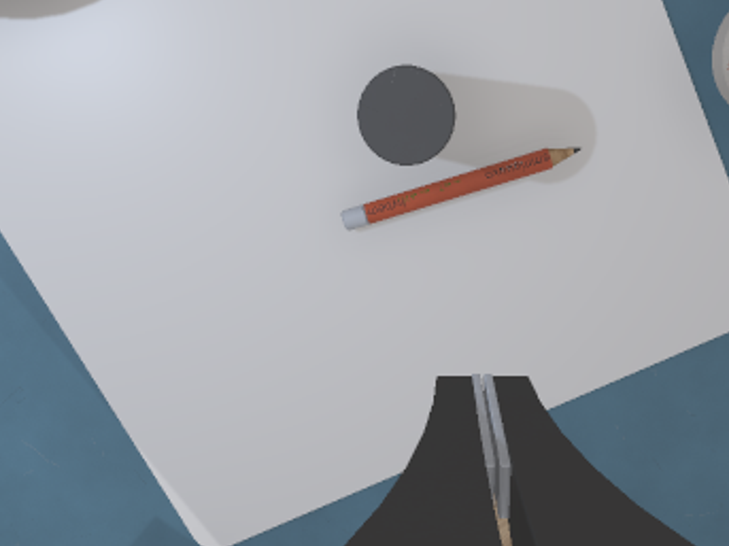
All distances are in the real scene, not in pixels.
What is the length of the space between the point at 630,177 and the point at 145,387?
29.7 cm

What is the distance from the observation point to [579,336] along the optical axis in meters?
0.41

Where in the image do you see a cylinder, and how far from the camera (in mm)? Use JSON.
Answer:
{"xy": [407, 115], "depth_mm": 317}

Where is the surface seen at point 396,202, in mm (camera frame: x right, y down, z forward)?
(18, -37, 396)

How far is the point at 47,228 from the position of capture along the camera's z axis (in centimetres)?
42.9

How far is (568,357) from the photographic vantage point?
41.9cm

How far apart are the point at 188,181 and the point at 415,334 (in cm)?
14.9

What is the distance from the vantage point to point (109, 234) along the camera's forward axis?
0.43 m

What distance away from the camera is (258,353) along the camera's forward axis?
1.428ft

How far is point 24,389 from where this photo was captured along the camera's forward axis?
45.6 cm

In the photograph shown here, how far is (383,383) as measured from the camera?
0.43 meters

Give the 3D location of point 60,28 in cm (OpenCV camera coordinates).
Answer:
(-15.3, -12.4, 40.3)

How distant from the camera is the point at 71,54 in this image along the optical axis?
1.329ft

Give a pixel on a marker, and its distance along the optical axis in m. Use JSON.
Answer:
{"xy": [453, 188], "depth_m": 0.391}
